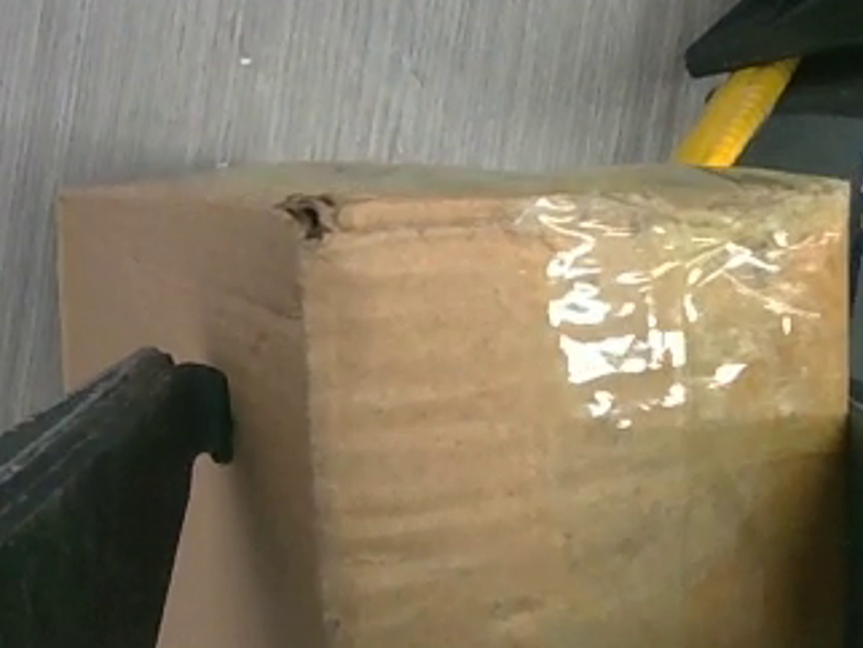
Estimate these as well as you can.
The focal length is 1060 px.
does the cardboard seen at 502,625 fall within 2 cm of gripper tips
No
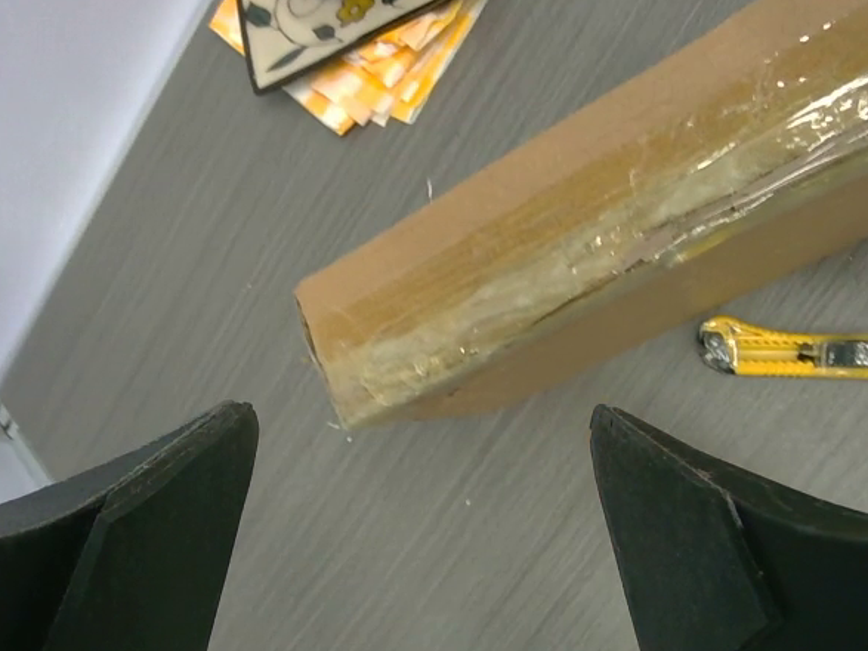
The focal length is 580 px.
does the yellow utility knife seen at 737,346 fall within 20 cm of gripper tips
No
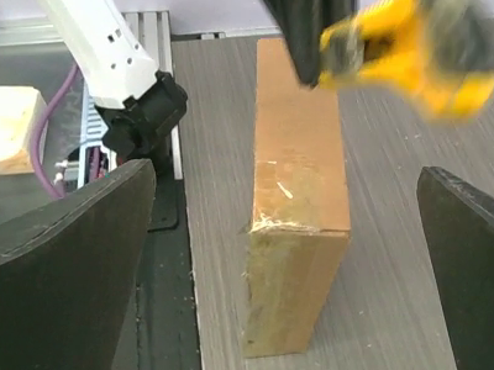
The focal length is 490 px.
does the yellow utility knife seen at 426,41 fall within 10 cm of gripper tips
Yes
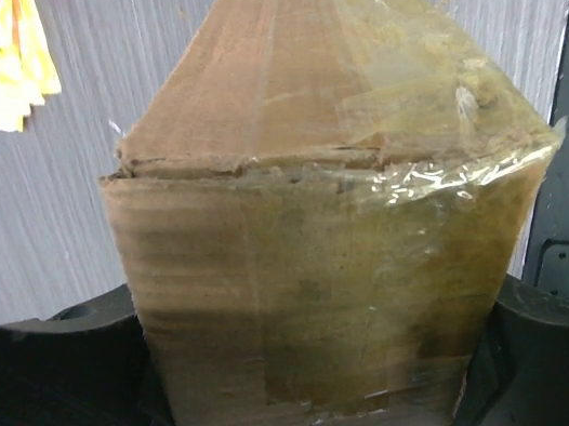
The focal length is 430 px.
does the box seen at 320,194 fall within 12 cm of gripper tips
Yes
